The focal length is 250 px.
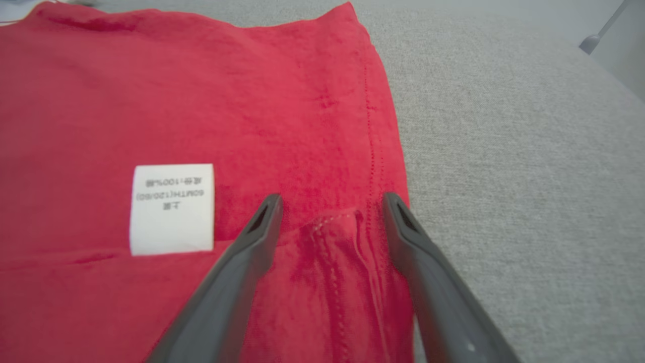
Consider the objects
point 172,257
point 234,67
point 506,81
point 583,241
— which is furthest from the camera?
point 506,81

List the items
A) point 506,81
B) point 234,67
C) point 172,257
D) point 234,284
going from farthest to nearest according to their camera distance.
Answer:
point 506,81, point 234,67, point 172,257, point 234,284

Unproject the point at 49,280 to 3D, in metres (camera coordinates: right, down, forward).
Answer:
(-0.096, 0.035, 0.082)

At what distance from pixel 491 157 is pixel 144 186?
16.0 centimetres

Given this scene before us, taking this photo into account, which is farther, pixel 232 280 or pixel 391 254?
pixel 391 254

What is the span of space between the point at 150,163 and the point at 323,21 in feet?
0.483

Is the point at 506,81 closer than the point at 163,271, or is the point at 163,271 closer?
the point at 163,271

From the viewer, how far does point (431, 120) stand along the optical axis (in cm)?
14.4

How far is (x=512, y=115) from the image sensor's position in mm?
154

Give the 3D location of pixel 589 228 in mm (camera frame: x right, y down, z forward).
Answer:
(126, 22, 112)

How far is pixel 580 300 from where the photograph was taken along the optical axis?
0.094 metres

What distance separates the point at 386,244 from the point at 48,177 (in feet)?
0.498

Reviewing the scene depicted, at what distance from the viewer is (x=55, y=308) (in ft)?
0.257

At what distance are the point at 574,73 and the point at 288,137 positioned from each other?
252 mm

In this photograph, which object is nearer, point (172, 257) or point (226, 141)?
point (172, 257)

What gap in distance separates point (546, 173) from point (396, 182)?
3.39 inches

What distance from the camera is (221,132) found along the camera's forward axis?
127 millimetres

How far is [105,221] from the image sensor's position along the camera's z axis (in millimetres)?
99

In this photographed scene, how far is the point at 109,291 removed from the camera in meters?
0.082

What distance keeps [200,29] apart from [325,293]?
18.9 cm

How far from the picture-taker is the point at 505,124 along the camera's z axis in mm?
148

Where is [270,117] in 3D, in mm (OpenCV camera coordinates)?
(-28, -35, 135)

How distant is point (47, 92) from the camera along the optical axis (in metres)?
0.134
